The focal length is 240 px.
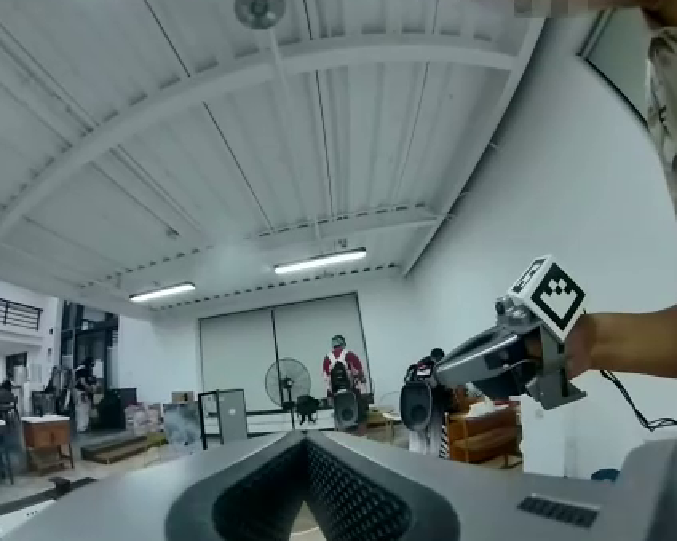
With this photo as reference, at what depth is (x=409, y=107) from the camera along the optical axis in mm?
1716

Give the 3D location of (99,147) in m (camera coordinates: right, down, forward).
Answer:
(-1.501, -0.896, 1.077)

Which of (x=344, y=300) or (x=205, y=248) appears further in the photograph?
(x=344, y=300)

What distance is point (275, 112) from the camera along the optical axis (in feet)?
5.068

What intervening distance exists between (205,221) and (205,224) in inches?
2.72

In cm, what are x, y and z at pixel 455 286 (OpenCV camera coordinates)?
(155.7, 17.9, 311.0)

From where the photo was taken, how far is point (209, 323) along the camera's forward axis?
4.573 metres

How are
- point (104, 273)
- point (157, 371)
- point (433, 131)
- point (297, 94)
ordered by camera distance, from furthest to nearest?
point (157, 371)
point (104, 273)
point (433, 131)
point (297, 94)

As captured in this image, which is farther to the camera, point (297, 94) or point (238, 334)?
point (238, 334)

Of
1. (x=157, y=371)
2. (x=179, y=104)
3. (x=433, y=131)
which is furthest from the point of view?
(x=157, y=371)

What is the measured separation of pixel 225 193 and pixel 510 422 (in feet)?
11.081

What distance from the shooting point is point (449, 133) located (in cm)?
197.9

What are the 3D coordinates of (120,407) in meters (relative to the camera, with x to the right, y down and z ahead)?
(-4.287, 2.613, 3.097)

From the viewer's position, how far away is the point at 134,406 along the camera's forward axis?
3.233 metres

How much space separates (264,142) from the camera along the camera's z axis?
1749mm

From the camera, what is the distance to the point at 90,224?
5.842 feet

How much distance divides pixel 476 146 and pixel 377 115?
891 millimetres

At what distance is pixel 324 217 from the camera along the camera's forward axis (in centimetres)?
287.9

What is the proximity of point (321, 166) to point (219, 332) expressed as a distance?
400.2cm

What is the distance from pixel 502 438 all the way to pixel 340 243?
2.955 meters

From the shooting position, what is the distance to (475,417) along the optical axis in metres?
1.549

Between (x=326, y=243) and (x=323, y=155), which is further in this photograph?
(x=326, y=243)

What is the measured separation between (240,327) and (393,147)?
4.175m
